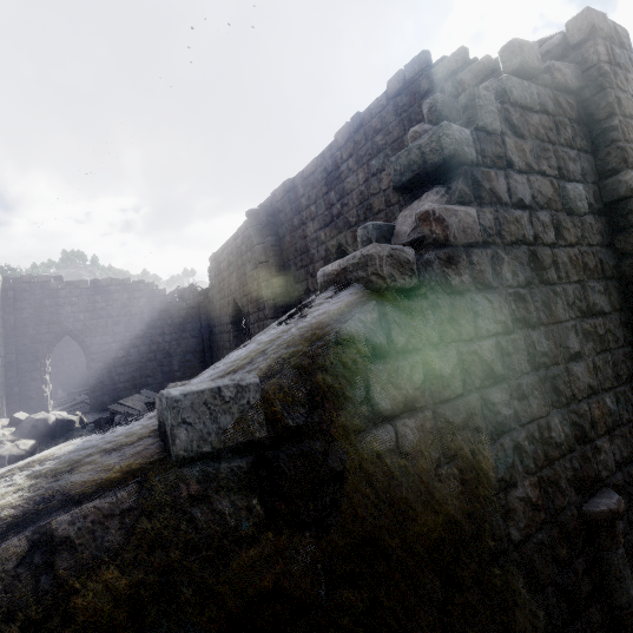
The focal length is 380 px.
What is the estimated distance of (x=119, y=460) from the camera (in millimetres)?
1905

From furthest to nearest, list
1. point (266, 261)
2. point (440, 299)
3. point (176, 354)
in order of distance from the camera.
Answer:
1. point (176, 354)
2. point (266, 261)
3. point (440, 299)

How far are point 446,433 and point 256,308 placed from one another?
12.9m

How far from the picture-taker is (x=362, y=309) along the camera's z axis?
2.70 m

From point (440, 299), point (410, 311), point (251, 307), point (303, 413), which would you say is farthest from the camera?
point (251, 307)

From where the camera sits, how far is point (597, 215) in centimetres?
476

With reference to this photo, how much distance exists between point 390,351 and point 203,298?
65.5 ft

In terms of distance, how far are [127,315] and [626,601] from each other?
20588 millimetres

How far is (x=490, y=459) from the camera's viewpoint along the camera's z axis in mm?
3090

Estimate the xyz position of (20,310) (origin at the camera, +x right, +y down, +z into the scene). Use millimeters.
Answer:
(-13746, -295, 17297)

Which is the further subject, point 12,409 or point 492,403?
point 12,409

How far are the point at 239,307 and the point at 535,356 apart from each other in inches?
581

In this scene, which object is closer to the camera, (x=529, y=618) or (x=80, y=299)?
(x=529, y=618)

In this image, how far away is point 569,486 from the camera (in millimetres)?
3694

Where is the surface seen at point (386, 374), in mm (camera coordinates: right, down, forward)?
(488, 403, 2696)

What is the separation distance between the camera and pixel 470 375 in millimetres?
3181

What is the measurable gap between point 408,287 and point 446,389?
33.8 inches

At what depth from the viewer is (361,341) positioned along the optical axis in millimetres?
2621

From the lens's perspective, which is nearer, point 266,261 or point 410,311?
point 410,311

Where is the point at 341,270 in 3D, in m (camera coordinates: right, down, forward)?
(0.20, -0.39, 3.12)

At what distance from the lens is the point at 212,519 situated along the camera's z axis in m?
1.99

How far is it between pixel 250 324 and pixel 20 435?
27.1 ft

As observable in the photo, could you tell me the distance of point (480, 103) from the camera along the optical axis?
375 centimetres
